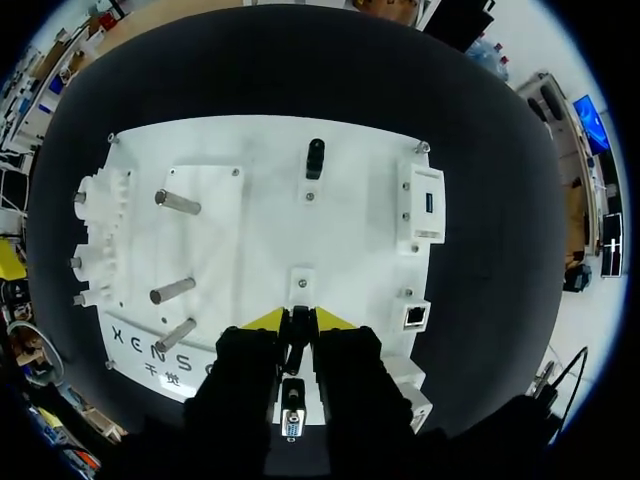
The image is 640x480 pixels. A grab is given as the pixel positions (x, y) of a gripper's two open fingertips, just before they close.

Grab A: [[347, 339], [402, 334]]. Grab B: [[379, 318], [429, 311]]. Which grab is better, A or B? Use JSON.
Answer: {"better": "B", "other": "finger_hits_object"}

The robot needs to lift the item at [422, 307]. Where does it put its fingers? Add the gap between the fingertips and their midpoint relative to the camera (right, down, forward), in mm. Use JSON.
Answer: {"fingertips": [[366, 318], [439, 307]], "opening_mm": 63, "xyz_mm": [70, 57, 133]}

